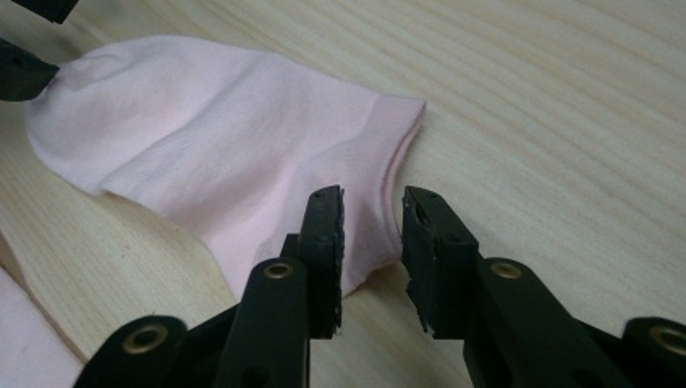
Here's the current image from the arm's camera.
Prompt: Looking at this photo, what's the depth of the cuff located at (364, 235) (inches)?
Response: The cuff located at (364, 235) sits about 4.0 inches away.

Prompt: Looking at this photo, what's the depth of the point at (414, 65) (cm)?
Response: I'd estimate 14.6 centimetres.

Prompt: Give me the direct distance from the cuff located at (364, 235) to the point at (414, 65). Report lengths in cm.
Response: Roughly 8.2 centimetres in a straight line.

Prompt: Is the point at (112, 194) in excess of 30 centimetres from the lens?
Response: no

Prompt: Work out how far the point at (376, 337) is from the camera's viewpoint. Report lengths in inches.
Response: Somewhere near 4.5 inches.

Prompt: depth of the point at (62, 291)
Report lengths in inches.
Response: The camera is 5.1 inches from the point at (62, 291).

